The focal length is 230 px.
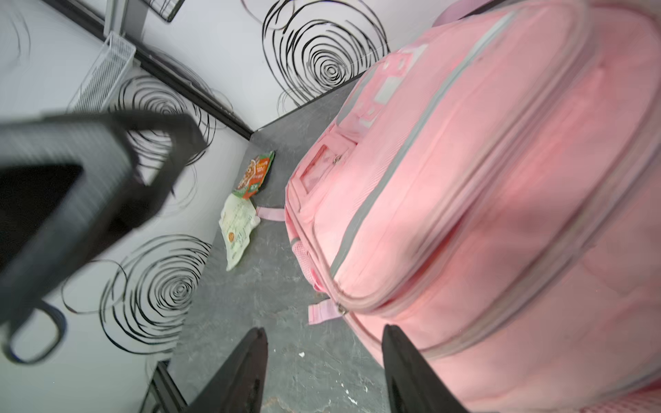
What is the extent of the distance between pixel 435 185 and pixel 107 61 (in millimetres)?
834

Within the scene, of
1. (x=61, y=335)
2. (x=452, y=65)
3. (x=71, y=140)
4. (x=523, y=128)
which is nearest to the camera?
(x=71, y=140)

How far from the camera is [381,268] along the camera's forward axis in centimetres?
15.6

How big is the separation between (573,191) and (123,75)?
0.882 meters

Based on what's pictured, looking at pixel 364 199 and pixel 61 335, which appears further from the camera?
pixel 61 335

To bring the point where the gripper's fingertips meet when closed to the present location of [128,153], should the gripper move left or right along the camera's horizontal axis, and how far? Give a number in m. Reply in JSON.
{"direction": "left", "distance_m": 0.062}

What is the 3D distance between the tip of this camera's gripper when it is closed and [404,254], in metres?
0.077

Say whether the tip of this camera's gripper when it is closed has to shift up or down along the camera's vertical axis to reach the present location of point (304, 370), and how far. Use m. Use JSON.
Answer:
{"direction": "down", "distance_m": 0.174}

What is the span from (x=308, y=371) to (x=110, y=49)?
0.835 m

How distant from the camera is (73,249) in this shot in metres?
0.080

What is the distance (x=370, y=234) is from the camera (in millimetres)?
170

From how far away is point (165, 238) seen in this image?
2.264 feet

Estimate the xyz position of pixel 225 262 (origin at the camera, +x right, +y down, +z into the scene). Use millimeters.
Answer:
(-260, 143, 614)

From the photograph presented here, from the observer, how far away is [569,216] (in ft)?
0.383

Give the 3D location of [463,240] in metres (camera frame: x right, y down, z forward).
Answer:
(0.086, 0.020, 0.142)

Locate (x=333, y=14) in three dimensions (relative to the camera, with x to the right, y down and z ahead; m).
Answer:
(0.021, -0.355, 0.461)

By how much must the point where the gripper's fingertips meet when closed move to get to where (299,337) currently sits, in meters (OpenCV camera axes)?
(-0.036, 0.143, 0.266)

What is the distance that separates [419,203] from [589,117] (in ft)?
0.298

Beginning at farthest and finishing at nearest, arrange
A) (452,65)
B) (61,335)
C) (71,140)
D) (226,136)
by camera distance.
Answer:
(226,136) > (61,335) > (452,65) > (71,140)

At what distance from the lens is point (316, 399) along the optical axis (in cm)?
30.5

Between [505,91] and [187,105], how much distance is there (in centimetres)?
85.6

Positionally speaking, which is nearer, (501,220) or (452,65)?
(501,220)

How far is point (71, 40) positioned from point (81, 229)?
0.827 metres

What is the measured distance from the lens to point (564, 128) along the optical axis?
0.402 ft

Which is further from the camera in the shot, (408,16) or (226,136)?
(226,136)

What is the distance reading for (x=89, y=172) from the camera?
74mm

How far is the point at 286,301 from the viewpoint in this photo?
0.408 meters
